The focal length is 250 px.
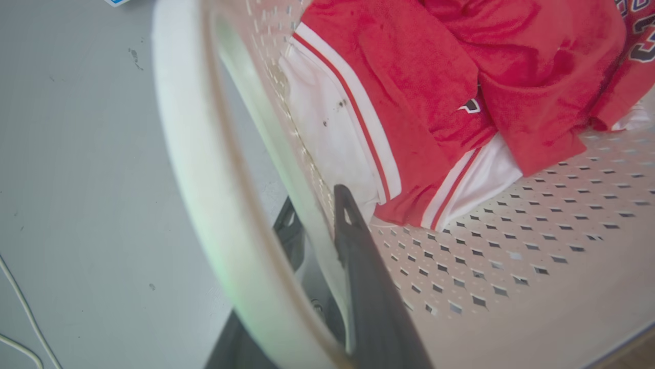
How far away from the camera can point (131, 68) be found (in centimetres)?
39.7

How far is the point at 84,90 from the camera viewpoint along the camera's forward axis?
1.287ft

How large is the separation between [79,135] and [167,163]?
5.93 inches

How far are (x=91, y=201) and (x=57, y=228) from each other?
8.2 cm

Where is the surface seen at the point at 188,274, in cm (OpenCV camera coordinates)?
(-24.5, 17.3, 43.7)

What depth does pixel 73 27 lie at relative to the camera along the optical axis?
38.0cm

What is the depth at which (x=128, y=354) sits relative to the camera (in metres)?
0.439

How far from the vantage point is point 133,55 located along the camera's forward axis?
39.6 centimetres

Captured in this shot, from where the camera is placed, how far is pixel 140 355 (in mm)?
442

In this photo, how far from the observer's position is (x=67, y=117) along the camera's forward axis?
0.393 m

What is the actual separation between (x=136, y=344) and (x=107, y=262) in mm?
163

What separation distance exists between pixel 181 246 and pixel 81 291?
0.201 meters

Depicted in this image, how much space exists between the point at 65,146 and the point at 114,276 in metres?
0.236

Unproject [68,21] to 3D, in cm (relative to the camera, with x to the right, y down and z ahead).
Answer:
(-42.1, -25.4, 37.8)

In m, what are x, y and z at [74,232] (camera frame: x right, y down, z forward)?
(-0.435, 0.097, 0.412)

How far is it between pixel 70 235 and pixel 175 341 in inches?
10.33

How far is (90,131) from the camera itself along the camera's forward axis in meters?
0.399

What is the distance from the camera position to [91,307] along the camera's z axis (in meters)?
0.424
